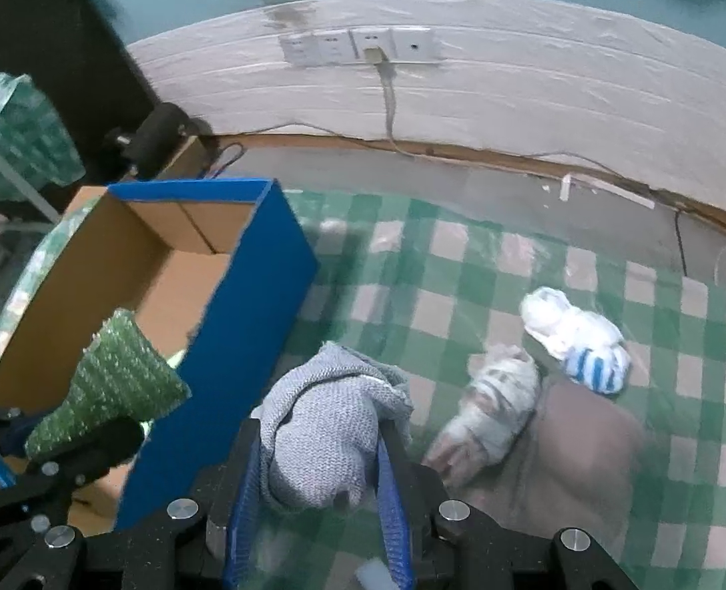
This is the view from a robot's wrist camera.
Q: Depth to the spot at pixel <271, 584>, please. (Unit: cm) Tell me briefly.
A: Depth: 24.0cm.
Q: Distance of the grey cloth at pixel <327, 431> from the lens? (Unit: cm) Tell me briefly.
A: The depth is 10.6cm.
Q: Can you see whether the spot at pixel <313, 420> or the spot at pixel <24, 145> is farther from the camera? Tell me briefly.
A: The spot at pixel <24, 145> is more distant.
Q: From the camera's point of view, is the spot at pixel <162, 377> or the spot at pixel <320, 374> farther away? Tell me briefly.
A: That would be the spot at pixel <162, 377>.
